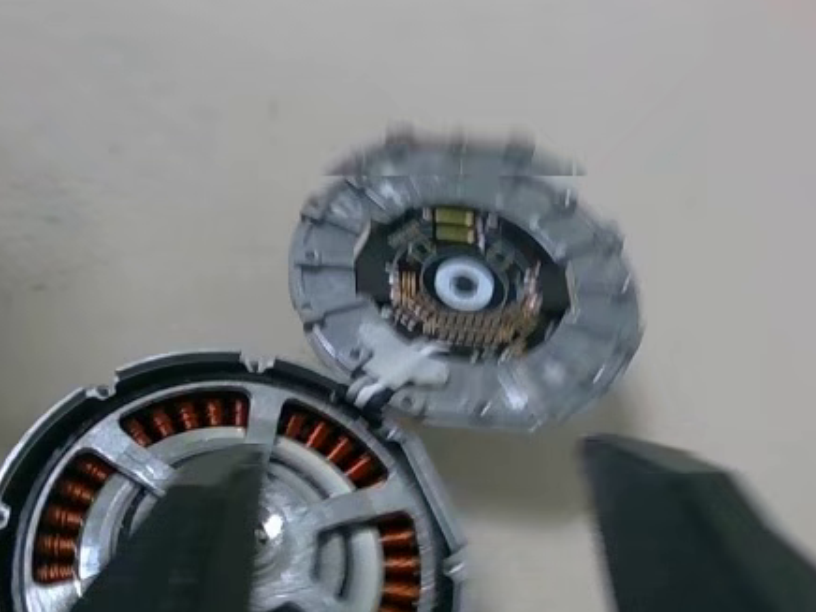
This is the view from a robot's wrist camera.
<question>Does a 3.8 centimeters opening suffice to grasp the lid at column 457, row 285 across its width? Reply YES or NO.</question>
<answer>NO</answer>
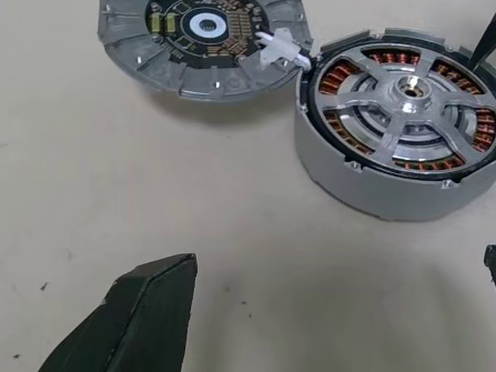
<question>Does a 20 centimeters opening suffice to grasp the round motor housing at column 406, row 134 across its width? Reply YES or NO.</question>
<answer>YES</answer>
